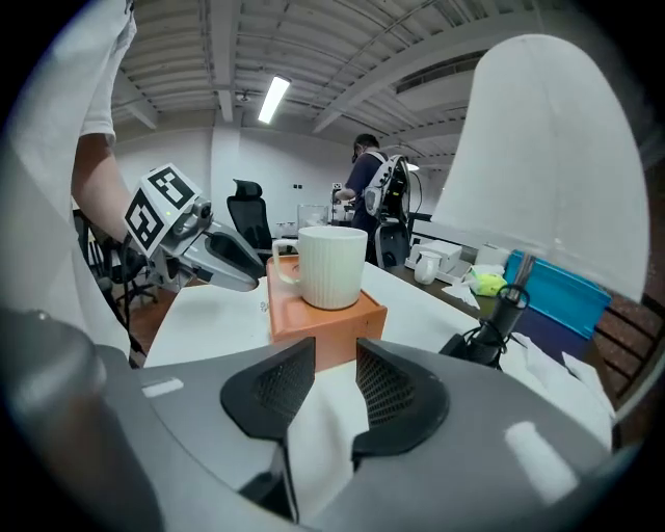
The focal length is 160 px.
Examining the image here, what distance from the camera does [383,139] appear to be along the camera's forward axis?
136.57 inches

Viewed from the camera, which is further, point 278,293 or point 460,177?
point 278,293

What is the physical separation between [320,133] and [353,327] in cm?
449.1

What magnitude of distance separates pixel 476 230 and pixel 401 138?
4.493 metres

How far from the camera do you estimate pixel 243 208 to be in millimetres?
1223

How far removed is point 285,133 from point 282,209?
1.830 metres

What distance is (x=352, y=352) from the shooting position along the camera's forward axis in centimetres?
19.2

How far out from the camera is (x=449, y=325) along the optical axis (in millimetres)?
266

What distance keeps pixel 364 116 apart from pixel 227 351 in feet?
13.646

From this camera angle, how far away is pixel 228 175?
8.740 feet

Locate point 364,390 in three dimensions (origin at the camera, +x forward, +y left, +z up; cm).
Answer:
(9.5, -2.2, -9.4)

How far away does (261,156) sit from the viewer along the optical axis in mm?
2942

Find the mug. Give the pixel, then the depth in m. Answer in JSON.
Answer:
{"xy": [334, 267], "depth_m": 0.176}

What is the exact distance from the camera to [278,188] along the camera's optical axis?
10.943 ft

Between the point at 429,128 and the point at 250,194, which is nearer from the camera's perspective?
the point at 250,194

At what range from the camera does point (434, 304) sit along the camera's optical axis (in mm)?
337

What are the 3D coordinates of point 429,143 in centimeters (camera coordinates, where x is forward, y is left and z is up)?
(309.2, -243.1, 300.4)

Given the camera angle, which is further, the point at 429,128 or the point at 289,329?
the point at 429,128
